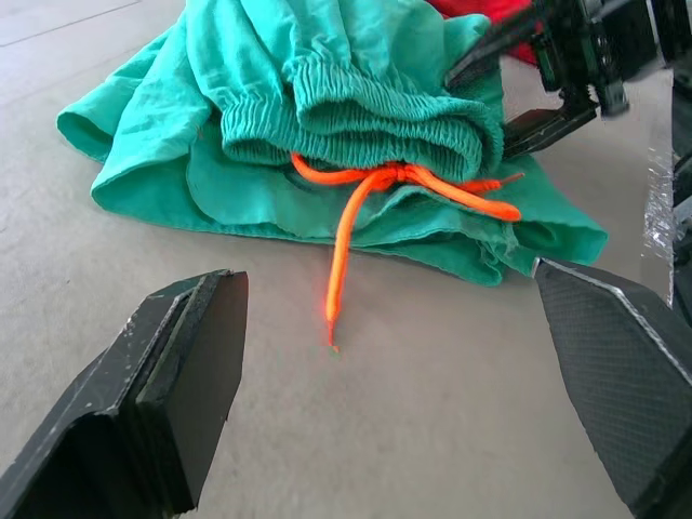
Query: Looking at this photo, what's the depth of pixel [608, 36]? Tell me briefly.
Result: That's 20.7 cm.
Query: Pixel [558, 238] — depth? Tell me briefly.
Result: About 20.4 cm from the camera.
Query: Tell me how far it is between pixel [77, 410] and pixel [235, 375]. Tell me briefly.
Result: approx 3.6 cm
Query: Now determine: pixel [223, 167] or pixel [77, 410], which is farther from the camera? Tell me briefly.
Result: Pixel [223, 167] sits farther back.
